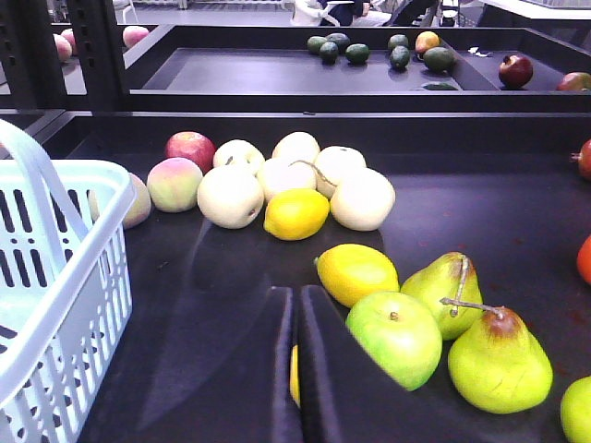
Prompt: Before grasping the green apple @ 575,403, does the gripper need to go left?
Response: no

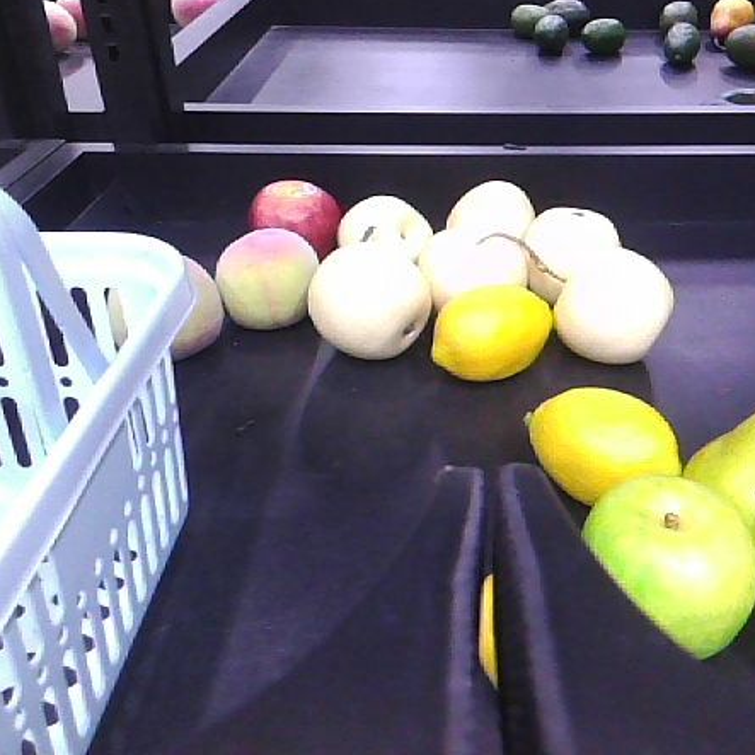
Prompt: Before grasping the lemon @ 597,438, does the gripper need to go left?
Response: no

